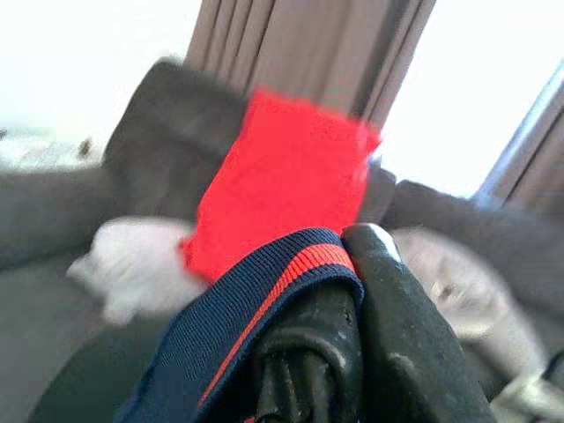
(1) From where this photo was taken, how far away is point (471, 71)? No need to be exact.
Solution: Roughly 1095 mm.
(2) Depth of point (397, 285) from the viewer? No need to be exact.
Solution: Roughly 65 mm.
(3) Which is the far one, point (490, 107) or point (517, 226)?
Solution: Point (490, 107).
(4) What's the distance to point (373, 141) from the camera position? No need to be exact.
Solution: Roughly 962 mm.
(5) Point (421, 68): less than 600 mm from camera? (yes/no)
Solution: No.
